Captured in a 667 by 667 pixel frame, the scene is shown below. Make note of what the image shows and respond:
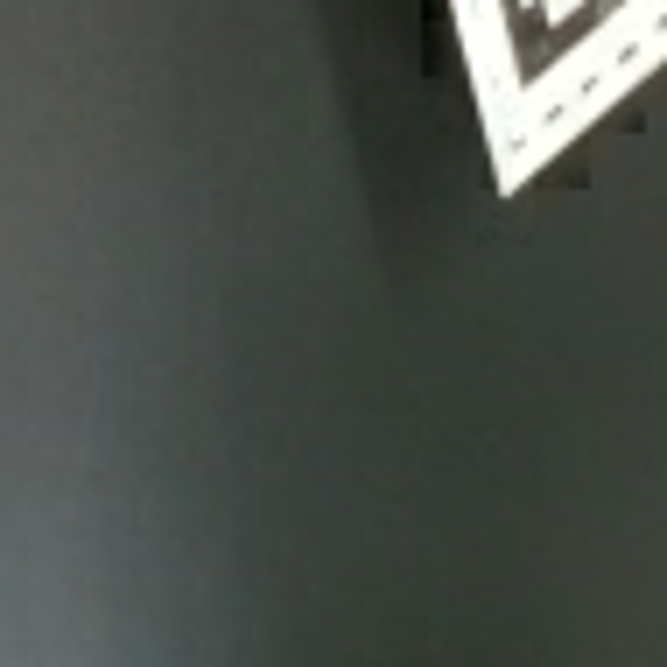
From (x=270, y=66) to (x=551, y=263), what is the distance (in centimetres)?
4.5

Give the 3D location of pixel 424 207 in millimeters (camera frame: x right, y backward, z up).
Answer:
(14, -165, 11)

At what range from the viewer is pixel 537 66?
132 millimetres

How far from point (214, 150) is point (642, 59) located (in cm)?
6.5

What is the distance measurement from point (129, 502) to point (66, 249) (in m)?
0.023

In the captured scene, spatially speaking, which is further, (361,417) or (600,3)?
(361,417)

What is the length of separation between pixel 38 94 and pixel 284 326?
0.040 metres

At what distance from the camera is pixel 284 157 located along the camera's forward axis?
6.54 inches

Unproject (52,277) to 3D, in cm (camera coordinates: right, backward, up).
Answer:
(-4.1, -17.0, 0.5)

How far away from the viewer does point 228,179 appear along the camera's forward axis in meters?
0.167

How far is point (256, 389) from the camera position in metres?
0.170

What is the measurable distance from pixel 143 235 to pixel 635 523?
0.259ft

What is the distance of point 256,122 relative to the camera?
0.166m

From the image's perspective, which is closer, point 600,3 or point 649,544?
point 600,3

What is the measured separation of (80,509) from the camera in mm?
174

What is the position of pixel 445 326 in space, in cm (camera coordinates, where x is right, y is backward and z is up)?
(1.7, -16.7, 0.1)

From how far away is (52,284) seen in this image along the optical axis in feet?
0.559

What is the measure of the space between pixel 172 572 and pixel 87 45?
46mm

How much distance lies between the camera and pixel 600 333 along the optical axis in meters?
0.166

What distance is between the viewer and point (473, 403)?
168 mm

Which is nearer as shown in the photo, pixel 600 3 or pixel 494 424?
pixel 600 3
